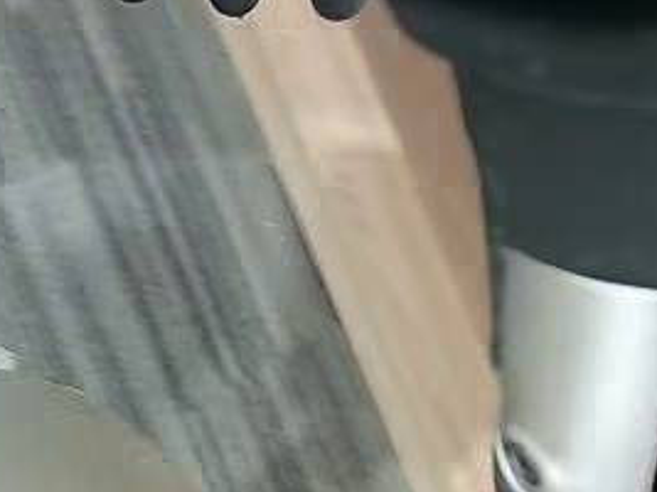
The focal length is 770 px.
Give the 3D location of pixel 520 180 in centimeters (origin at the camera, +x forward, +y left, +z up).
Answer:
(7.3, -1.6, 0.6)

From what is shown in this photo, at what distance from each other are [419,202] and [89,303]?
1.164ft

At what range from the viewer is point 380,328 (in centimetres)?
79.7

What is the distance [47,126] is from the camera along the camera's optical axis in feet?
2.159

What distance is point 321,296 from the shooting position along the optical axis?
0.819 metres

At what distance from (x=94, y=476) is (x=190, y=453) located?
592 millimetres

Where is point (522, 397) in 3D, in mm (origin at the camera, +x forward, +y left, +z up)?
(88, -20, -16)

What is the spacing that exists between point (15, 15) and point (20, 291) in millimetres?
249

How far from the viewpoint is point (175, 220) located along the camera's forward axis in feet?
2.388

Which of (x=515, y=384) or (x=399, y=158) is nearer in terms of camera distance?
(x=515, y=384)

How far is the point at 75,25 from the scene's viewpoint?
0.681m

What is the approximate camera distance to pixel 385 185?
80.4 cm

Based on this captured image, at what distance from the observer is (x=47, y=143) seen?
2.154 feet

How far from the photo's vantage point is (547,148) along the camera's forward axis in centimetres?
6.8

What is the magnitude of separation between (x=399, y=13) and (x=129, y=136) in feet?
2.190

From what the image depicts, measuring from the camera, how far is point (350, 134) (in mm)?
787

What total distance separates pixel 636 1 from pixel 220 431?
71.7 centimetres

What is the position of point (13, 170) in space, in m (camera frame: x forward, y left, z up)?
(0.635, 0.273, 0.065)

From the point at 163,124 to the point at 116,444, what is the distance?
0.602 meters
